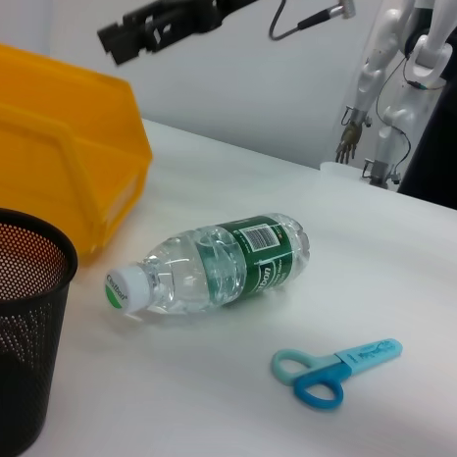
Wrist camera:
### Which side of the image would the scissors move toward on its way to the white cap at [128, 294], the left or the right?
left

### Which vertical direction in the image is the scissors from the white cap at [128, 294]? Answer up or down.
down

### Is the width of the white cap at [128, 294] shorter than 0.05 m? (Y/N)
Y

